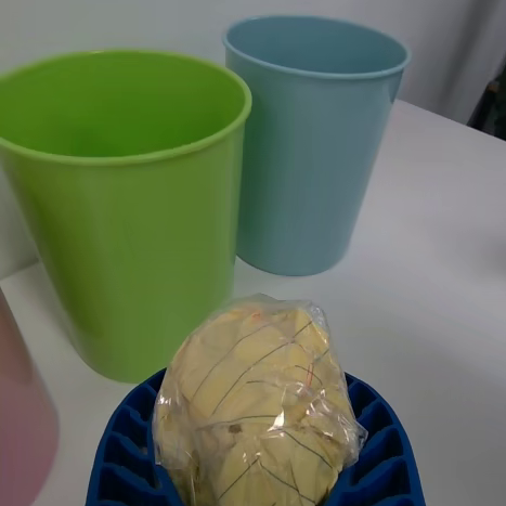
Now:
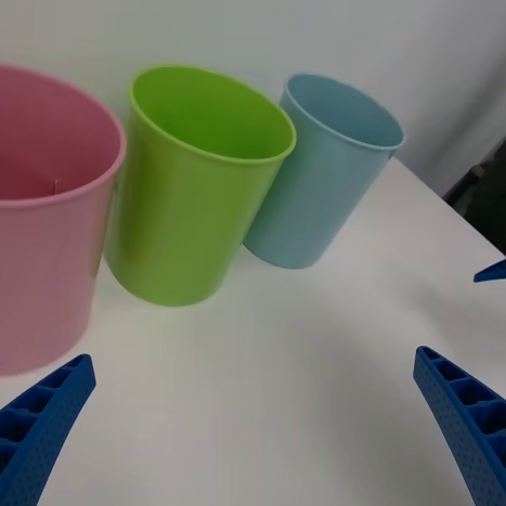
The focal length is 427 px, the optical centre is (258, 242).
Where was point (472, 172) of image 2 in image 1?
[489, 90]
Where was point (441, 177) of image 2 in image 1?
[458, 104]
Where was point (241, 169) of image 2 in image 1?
[173, 165]
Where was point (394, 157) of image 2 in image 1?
[399, 98]
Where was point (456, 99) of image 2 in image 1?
[451, 6]
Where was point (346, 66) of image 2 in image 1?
[306, 0]
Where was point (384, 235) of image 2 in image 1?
[417, 191]
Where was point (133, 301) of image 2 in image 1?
[116, 384]
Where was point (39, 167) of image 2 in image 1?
out of view
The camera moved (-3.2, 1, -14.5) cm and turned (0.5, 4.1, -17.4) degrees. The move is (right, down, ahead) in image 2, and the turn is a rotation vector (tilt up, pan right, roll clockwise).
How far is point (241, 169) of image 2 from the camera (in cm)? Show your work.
In image 1: (173, 165)
Lens distortion: small
With the camera's turn undone = (173, 165) rotated by (-0.5, -4.1, 17.4) degrees = (168, 141)
Parallax in x = 168 − 241 = -73 px
Pixels from centre = 168 − 258 = -90 px
Depth = (focal length × move right − pixels from centre × move ahead) / parallax = (427 × (-3.2) − (-90) × (-14.5)) / (-73) = (-1366.4 − 1305) / (-73) = -2671.4 / (-73) = 36.6 cm
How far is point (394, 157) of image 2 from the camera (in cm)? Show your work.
In image 1: (399, 98)
Lens distortion: small
With the camera's turn undone = (399, 98) rotated by (-0.5, -4.1, 17.4) degrees = (401, 148)
Parallax in y = 148 − 157 = -9 px, too small to triangulate
Depth ≈ 101.1 cm
